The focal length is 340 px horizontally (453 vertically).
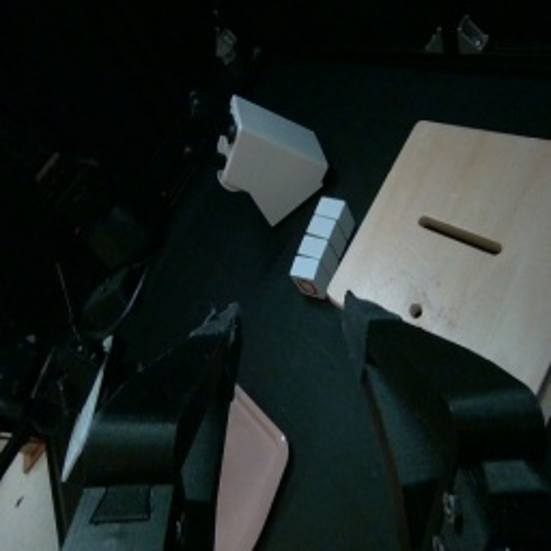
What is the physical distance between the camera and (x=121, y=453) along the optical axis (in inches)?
2.30

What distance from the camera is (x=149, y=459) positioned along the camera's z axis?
58 millimetres
